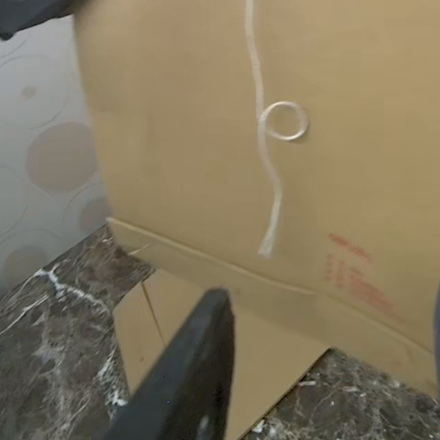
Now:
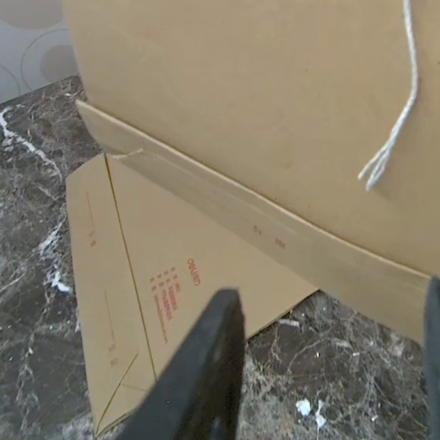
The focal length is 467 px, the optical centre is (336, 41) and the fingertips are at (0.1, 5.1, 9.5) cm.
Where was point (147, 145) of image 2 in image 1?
[152, 240]
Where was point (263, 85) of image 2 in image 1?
[212, 187]
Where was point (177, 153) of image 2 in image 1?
[170, 241]
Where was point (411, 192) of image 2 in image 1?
[298, 245]
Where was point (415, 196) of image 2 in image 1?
[301, 247]
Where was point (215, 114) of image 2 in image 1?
[191, 213]
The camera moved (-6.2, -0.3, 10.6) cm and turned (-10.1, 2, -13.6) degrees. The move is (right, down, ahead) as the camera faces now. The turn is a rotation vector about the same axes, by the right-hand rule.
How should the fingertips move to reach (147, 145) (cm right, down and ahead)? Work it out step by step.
In image 1: (152, 240)
Lens distortion: small, but non-square pixels can throw off triangulation
Depth by eye ≈ 19.5 cm
Right of the camera ≈ -7.9 cm
Down from the camera ≈ 4.1 cm
From the fingertips = (right, down, depth) − fingertips = (-7.9, 4.1, 19.5) − (0.1, 5.1, 9.5) = (-8.0, -1.0, 10.0) cm
Is that point where the fingertips would close? no
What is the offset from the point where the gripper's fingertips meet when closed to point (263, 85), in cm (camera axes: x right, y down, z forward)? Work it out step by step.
In image 1: (212, 187)
Lens distortion: small
With the camera's turn undone = (212, 187) rotated by (10.1, -2, 13.6) degrees = (178, 68)
Shift in x = 178 − 263 = -85 px
Pixels from centre = 178 − 336 = -158 px
Depth = (focal length × move right − pixels from centre × move ahead) / shift = (467 × (-6.2) − (-158) × 10.6) / (-85) = (-2895.4 − (-1674.8)) / (-85) = -1220.6 / (-85) = 14.4 cm
Right of the camera = (x − centre x) × depth / focal length = (263 − 336) × 14.4 / 467 = -2.3 cm
Down from the camera = (y − centre y) × depth / focal length = (85 − 41) × 14.4 / 467 = 1.4 cm
From the fingertips = (right, down, depth) − fingertips = (-2.3, 1.4, 14.4) − (0.1, 5.1, 9.5) = (-2.4, -3.7, 4.9) cm
Is that point where the fingertips would close? no
